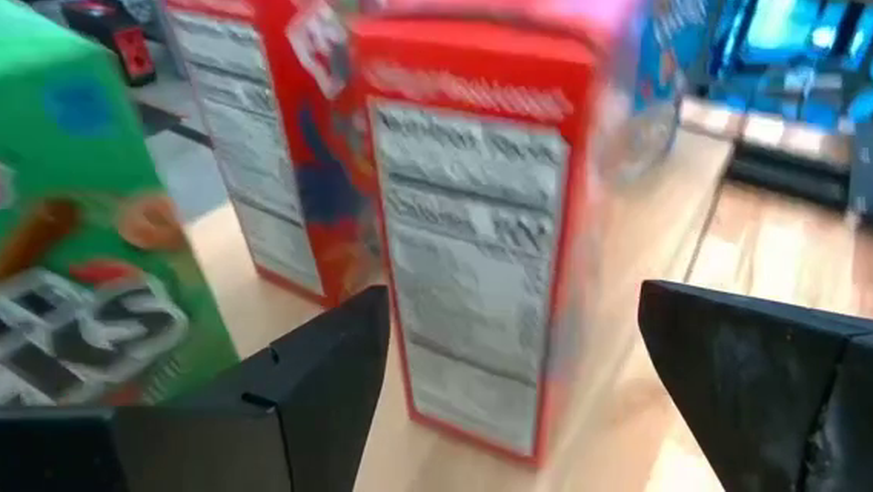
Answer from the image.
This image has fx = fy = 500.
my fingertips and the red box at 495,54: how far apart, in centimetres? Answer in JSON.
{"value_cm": 5.6}
